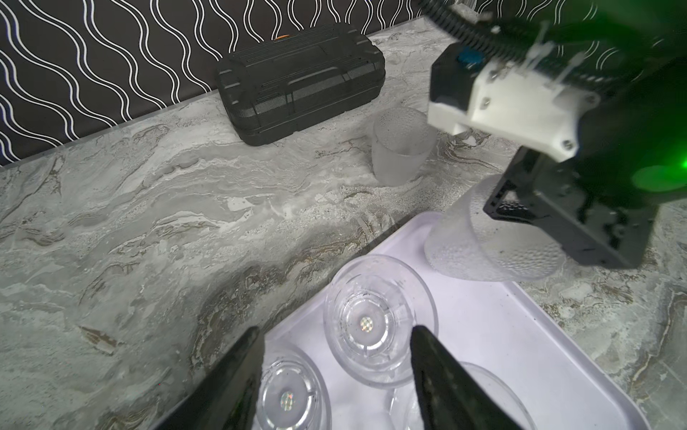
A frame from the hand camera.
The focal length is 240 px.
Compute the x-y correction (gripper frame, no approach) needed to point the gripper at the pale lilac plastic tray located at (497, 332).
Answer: 16.5 centimeters right; 13.6 centimeters down
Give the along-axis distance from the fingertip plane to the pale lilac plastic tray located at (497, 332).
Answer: ~10.3 centimeters
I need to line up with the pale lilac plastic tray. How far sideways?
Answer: 16.5 centimeters right
